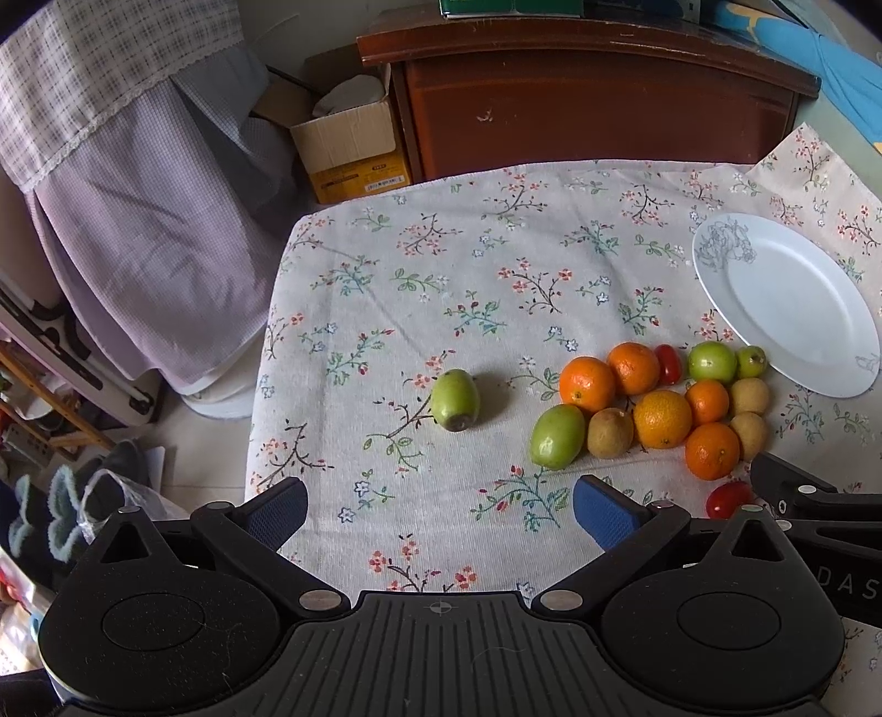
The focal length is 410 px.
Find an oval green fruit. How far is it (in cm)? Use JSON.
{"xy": [558, 432], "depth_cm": 20.3}
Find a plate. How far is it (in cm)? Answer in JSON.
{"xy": [782, 294], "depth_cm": 25.3}
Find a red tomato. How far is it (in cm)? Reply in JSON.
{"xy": [736, 494], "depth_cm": 17.3}
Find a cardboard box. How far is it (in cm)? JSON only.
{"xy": [350, 153], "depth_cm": 44.6}
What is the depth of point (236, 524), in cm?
8.4
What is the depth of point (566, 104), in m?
0.304
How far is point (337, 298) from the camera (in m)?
0.308
